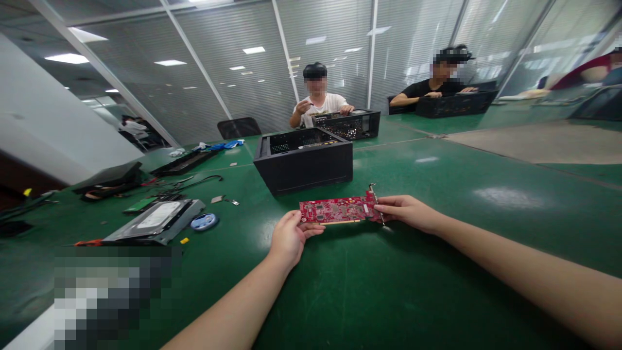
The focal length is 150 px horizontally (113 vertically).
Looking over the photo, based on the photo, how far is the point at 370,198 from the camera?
34.1 cm

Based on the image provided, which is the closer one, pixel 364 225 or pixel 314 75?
pixel 364 225

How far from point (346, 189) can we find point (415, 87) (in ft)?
5.225

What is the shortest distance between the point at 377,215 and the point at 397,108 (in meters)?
1.656

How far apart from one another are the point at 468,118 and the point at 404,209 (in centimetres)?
132.6

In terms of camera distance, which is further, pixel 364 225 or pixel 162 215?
pixel 162 215

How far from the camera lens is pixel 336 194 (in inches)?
18.80

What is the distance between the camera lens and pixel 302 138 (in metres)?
0.730

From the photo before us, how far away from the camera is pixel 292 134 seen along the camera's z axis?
0.711 m

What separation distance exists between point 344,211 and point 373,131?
0.815 metres

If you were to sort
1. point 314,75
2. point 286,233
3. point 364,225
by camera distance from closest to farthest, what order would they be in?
point 286,233
point 364,225
point 314,75

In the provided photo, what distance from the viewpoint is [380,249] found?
0.294 meters

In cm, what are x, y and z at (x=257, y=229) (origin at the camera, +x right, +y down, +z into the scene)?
(-14.2, 16.7, 38.6)

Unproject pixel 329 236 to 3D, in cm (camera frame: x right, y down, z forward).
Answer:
(3.5, 16.4, 33.1)

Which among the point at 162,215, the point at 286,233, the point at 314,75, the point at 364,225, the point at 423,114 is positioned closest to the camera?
the point at 286,233

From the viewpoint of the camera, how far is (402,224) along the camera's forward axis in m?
0.331

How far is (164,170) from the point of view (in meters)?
0.862

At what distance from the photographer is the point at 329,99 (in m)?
1.352

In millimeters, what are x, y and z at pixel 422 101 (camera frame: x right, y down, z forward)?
(909, -876, 1262)

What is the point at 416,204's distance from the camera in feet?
0.961

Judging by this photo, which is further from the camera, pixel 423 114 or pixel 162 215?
pixel 423 114

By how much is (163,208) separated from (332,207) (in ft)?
1.621

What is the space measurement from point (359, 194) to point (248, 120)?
1.979m
